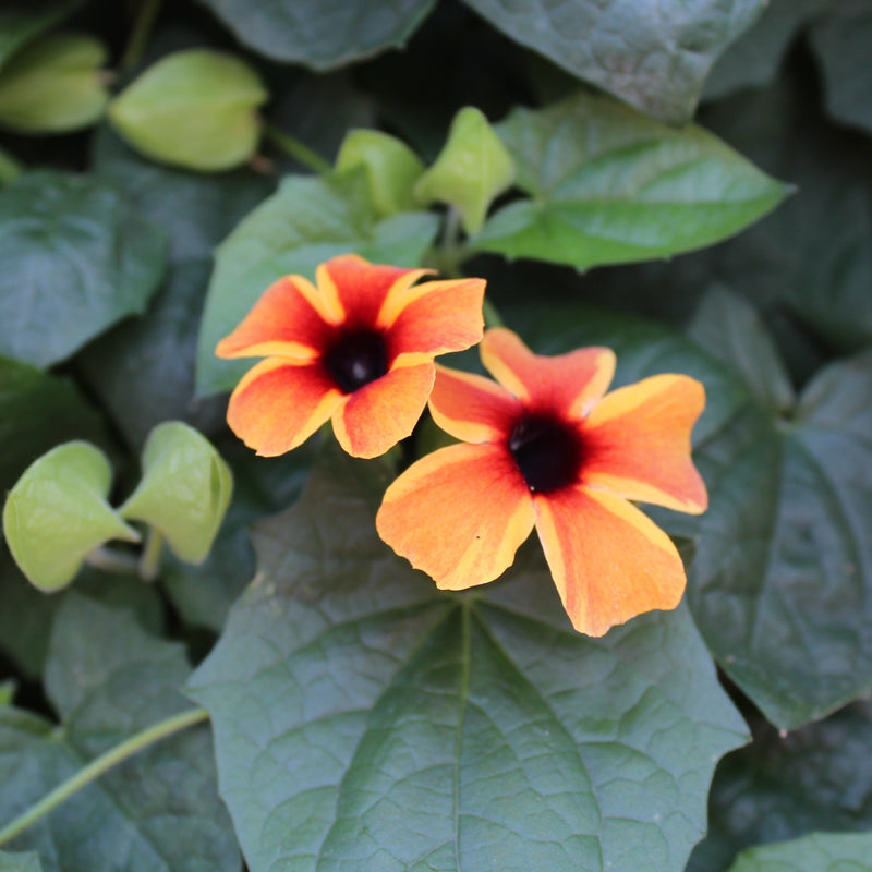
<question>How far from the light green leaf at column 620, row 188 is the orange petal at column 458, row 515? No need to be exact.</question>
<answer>3in.</answer>
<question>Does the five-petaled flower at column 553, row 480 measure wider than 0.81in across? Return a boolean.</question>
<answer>True</answer>
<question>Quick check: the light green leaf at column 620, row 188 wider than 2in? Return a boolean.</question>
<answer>False</answer>
